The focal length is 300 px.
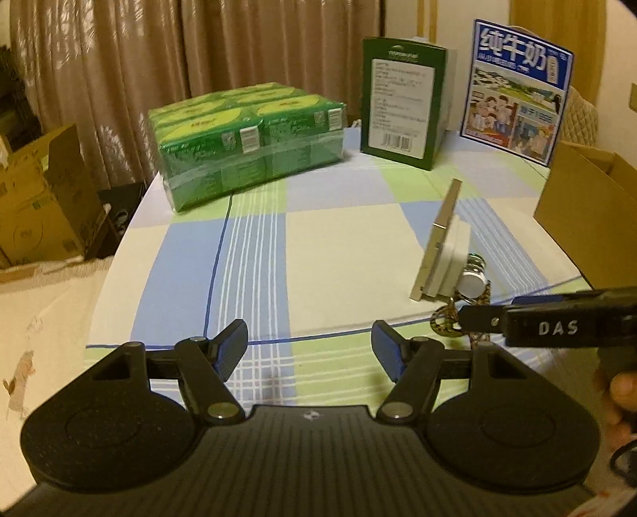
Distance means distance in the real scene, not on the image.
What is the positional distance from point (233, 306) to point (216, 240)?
0.097 meters

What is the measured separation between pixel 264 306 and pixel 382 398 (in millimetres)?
126

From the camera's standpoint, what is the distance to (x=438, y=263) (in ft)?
0.730

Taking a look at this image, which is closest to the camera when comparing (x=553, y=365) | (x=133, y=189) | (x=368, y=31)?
(x=553, y=365)

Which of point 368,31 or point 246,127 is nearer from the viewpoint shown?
point 246,127

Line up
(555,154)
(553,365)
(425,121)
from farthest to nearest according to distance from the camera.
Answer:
(425,121)
(555,154)
(553,365)

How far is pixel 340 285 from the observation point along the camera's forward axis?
0.890 ft

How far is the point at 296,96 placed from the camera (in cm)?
42.7

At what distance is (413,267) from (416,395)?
234 millimetres

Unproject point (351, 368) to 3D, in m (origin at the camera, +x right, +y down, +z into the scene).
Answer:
(0.031, 0.088, 0.211)

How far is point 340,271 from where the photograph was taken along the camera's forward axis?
11.18 inches

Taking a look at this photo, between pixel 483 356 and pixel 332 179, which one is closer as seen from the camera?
pixel 483 356

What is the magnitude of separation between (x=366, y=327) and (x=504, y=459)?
20.2 cm

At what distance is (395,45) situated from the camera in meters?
0.333

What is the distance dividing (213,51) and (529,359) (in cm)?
139.1

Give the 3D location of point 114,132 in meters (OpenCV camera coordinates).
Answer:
(-0.975, -0.599, 1.150)

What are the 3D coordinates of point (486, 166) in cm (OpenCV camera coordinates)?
(32.4, -15.9, 46.2)

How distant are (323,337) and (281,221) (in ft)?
0.521

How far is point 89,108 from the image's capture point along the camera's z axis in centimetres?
101.6

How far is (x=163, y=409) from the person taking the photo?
0.181ft

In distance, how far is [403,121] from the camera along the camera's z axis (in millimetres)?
407

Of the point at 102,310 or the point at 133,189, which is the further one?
the point at 133,189

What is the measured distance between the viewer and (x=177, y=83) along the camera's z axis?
1074 millimetres
